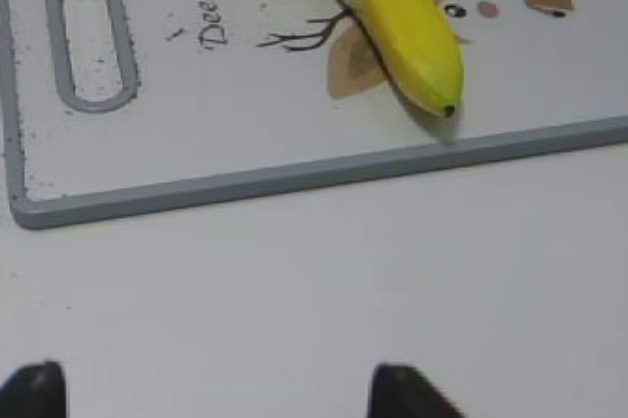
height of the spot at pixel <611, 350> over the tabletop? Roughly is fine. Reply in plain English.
It's 0 millimetres up.
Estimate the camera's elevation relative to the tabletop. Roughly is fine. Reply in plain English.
It's 331 millimetres up.
